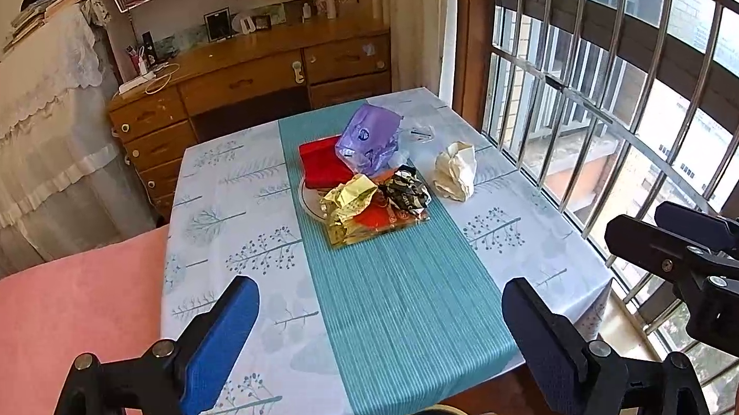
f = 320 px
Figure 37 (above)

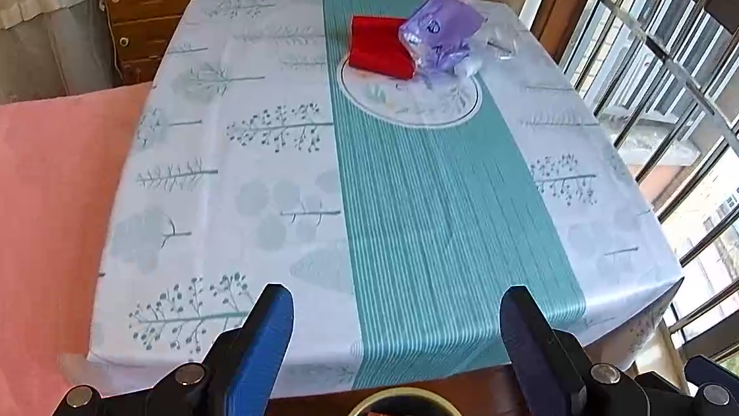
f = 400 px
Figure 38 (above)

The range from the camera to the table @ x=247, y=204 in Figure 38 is 41.5cm.
